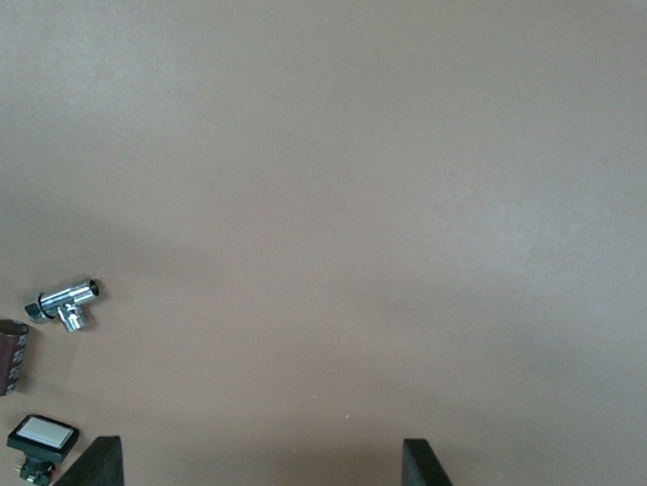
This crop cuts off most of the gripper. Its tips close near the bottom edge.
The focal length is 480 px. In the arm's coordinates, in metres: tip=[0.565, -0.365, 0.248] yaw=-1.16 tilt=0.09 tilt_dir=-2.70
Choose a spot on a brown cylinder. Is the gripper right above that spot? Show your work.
Brown cylinder: at (6, 340)
Where the gripper would land: (278, 304)
Gap right in the image ≈ -0.229 m
Gap up in the image ≈ -0.021 m
Image right, in the arm's axes = (cos(yaw), sin(yaw)) = (cos(-1.16), sin(-1.16)) = (0.399, -0.917)
Image up, in the arm's axes = (-sin(yaw), cos(yaw)) = (0.917, 0.399)
Move = gap right × image right + gap up × image up = -0.229 × (0.399, -0.917) + (-0.021) × (0.917, 0.399) = (-0.111, 0.202) m
Target = tip + move = (0.565, -0.365) + (-0.111, 0.202) = (0.454, -0.163) m
Length of the move = √((-0.111)² + 0.202²) = 0.230 m
Lined up (within 0.02 m)? 0.230 ≥ 0.02, so no
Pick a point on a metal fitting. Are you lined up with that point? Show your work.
Metal fitting: at (63, 303)
Where the gripper would land: (278, 304)
Gap right in the image ≈ -0.180 m
Gap up in the image ≈ 0.008 m
Image right, in the arm's axes = (cos(yaw), sin(yaw)) = (cos(-1.16), sin(-1.16)) = (0.399, -0.917)
Image up, in the arm's axes = (-sin(yaw), cos(yaw)) = (0.917, 0.399)
Move = gap right × image right + gap up × image up = -0.180 × (0.399, -0.917) + 0.008 × (0.917, 0.399) = (-0.064, 0.168) m
Target = tip + move = (0.565, -0.365) + (-0.064, 0.168) = (0.501, -0.197) m
Length of the move = √((-0.064)² + 0.168²) = 0.180 m
Lined up (within 0.02 m)? 0.180 ≥ 0.02, so no
